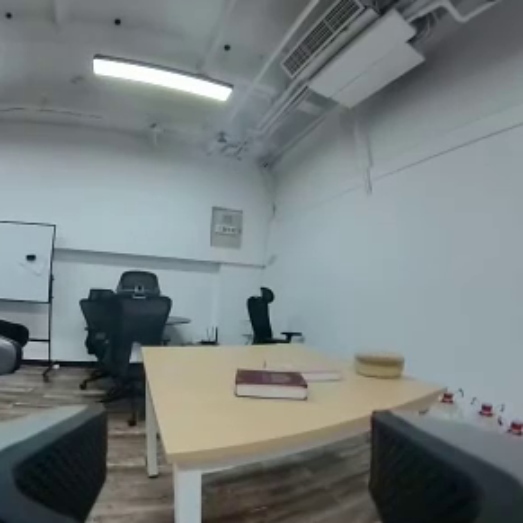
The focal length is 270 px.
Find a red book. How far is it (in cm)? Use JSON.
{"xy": [266, 385], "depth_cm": 77.4}
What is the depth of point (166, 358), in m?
1.19
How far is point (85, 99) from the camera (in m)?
2.59
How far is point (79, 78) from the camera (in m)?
2.33
